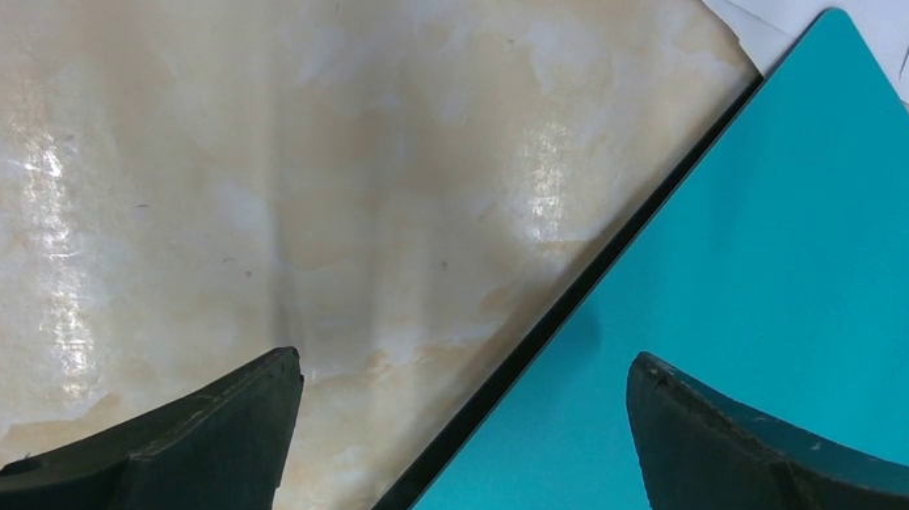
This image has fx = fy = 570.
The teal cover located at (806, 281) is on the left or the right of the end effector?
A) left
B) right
B
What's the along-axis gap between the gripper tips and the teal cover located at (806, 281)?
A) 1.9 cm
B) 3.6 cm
B
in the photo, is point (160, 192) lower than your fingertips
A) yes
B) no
B
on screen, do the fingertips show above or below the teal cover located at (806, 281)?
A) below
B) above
A
